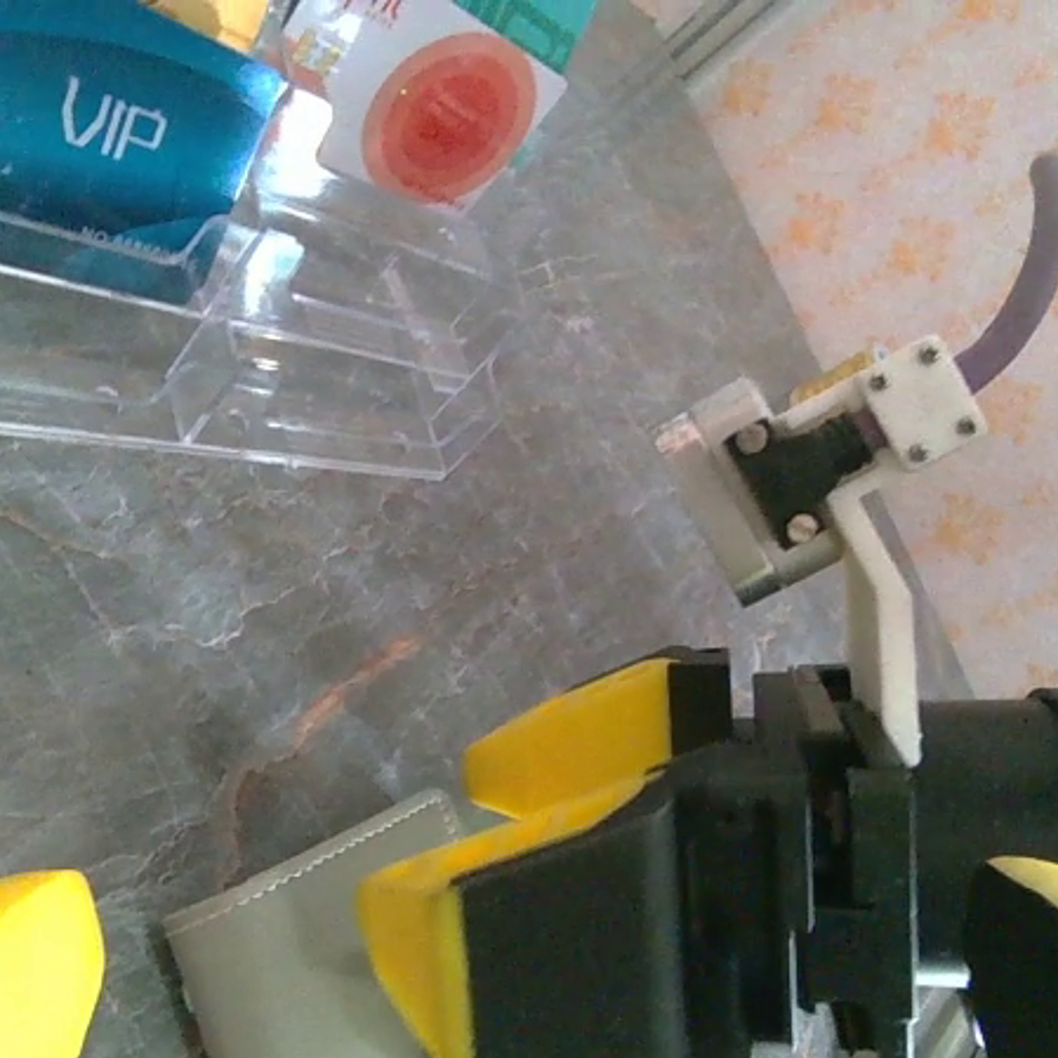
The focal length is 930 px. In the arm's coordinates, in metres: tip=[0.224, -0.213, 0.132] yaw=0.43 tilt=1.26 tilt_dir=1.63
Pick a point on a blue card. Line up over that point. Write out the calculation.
Blue card: pixel (15, 118)
Going straight down, the gripper lands at: (25, 1054)
Gap right in the image ≈ -0.073 m
Gap up in the image ≈ 0.147 m
Image right, in the arm's axes = (cos(yaw), sin(yaw)) = (cos(0.43), sin(0.43)) = (0.909, 0.417)
Image up, in the arm's axes = (-sin(yaw), cos(yaw)) = (-0.417, 0.909)
Move = gap right × image right + gap up × image up = -0.073 × (0.909, 0.417) + 0.147 × (-0.417, 0.909) = (-0.128, 0.103) m
Target = tip + move = (0.224, -0.213) + (-0.128, 0.103) = (0.096, -0.110) m
Length of the move = √((-0.128)² + 0.103²) = 0.164 m
Lined up before moving (within 0.02 m)? 0.164 ≥ 0.02, so no
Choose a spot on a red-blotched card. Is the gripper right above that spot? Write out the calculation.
Red-blotched card: pixel (451, 114)
Going straight down, the gripper lands at: (25, 1054)
Gap right in the image ≈ 0.011 m
Gap up in the image ≈ 0.229 m
Image right, in the arm's axes = (cos(yaw), sin(yaw)) = (cos(0.43), sin(0.43)) = (0.909, 0.417)
Image up, in the arm's axes = (-sin(yaw), cos(yaw)) = (-0.417, 0.909)
Move = gap right × image right + gap up × image up = 0.011 × (0.909, 0.417) + 0.229 × (-0.417, 0.909) = (-0.085, 0.213) m
Target = tip + move = (0.224, -0.213) + (-0.085, 0.213) = (0.139, 0.000) m
Length of the move = √((-0.085)² + 0.213²) = 0.229 m
Lined up (within 0.02 m)? 0.229 ≥ 0.02, so no
